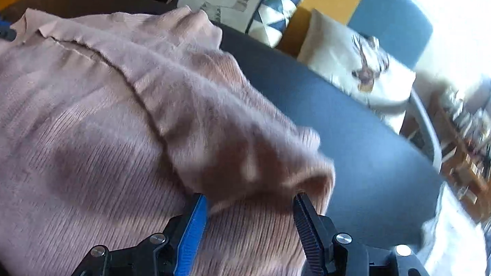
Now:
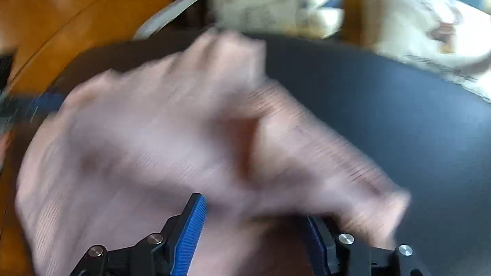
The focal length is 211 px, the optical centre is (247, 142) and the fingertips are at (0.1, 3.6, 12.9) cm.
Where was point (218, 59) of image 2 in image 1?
[191, 28]
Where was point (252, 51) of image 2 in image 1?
[219, 31]
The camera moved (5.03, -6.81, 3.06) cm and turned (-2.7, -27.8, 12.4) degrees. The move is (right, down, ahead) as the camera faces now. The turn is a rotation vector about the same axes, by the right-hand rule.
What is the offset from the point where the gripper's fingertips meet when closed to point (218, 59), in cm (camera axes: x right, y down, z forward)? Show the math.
Match in image 1: (191, 28)
Lens distortion: too large to triangulate
Depth by eye ≈ 23.8 cm
Right of the camera ≈ -3.5 cm
Down from the camera ≈ -9.9 cm
Offset = (right, down, depth) − fingertips = (-3.5, -9.9, 23.8) − (0.1, 3.6, 12.9) = (-3.6, -13.5, 10.9) cm
Would closing now pinch that exact spot? no
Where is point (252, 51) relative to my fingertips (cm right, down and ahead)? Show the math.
Match in image 1: (219, 31)
Lens distortion: too large to triangulate
Depth by eye ≈ 24.3 cm
Right of the camera ≈ 0.5 cm
Down from the camera ≈ -11.3 cm
Offset = (right, down, depth) − fingertips = (0.5, -11.3, 24.3) − (0.1, 3.6, 12.9) = (0.4, -14.9, 11.4) cm
Would closing now pinch that exact spot? no
